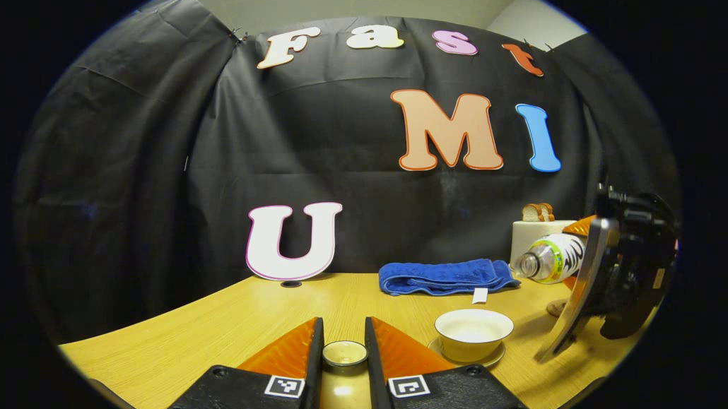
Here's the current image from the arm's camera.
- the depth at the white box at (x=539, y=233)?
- Roughly 477 mm.
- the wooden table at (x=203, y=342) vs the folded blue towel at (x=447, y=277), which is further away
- The folded blue towel.
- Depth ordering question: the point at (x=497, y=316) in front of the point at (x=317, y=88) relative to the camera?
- Yes.
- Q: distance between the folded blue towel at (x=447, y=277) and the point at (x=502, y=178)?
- Roughly 461 mm.
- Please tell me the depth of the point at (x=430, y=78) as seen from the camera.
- Roughly 714 mm.
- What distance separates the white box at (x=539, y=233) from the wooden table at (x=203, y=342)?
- Roughly 770 mm.
